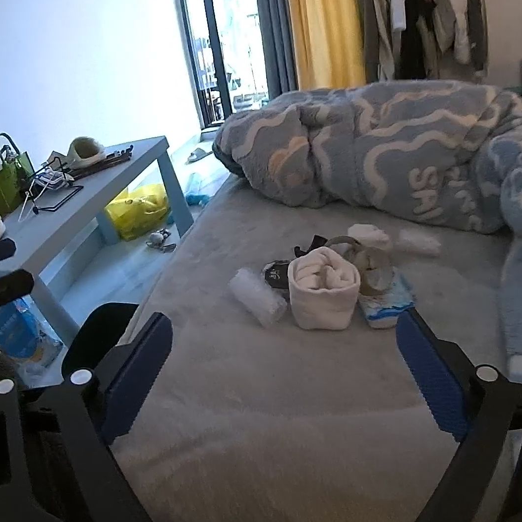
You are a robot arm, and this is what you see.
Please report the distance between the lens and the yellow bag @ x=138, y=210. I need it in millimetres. From where the picture was taken, the yellow bag @ x=138, y=210 is about 1298 millimetres away.
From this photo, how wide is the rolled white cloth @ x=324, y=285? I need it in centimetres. From the image, the width of the rolled white cloth @ x=324, y=285 is estimated at 6.4 centimetres.
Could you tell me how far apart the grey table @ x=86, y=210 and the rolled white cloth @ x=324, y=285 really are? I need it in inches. The vector from the grey table @ x=86, y=210 to the rolled white cloth @ x=324, y=285 has a length of 24.6 inches.
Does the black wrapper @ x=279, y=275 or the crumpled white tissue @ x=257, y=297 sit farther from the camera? In this photo, of the black wrapper @ x=279, y=275 and the crumpled white tissue @ x=257, y=297, the more distant one is the black wrapper.
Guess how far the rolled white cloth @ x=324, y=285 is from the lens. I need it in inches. Relative to the camera, the rolled white cloth @ x=324, y=285 sits at a depth of 11.1 inches.
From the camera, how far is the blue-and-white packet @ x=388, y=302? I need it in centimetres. From the viewpoint of this photo, the blue-and-white packet @ x=388, y=302 is 29.0 centimetres away.
